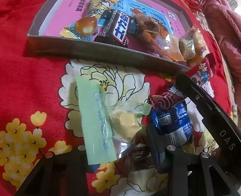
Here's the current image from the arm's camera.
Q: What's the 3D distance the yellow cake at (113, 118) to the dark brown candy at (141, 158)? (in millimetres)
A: 48
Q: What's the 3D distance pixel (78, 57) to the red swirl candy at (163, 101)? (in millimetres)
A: 113
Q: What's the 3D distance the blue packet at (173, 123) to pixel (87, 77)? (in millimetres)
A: 113
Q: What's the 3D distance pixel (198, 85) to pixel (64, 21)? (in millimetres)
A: 198
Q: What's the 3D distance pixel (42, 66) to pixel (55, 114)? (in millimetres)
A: 53
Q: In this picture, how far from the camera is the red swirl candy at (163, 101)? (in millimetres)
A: 139
